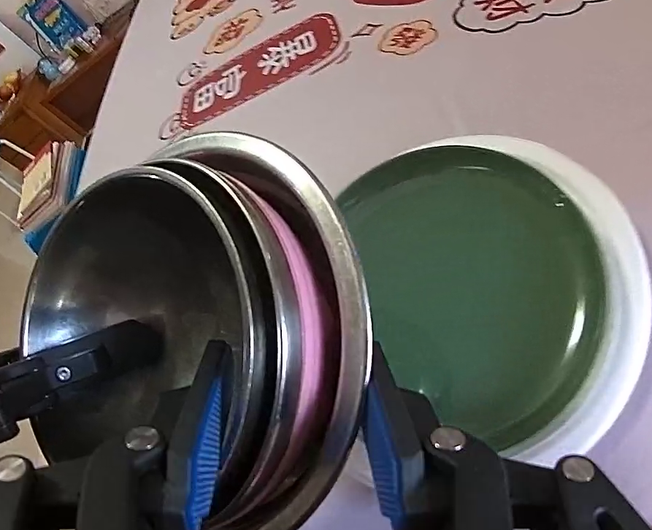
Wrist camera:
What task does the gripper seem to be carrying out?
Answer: It seems to be gripping a nested stack of bowls to move or stack dishes on the table.
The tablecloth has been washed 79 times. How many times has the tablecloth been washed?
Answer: 79 times
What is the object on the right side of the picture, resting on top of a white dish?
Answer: It is a round, glossy green plate.
From where the camera is, is the surface at (37, 479) the more distant one compared to the surface at (379, 218)? Return a boolean.
Answer: False
What's the depth to the surface at (516, 50)? Use metres.
Answer: 0.317m.
What is the distance between the camera and the green plate at pixel (481, 304)? Use metres.
Answer: 0.229m.
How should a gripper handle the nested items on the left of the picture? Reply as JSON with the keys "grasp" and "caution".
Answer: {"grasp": "pinch the walls of the nested items firmly together between the two jaws", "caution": "keep the stack steady so the inner pieces do not slip out"}
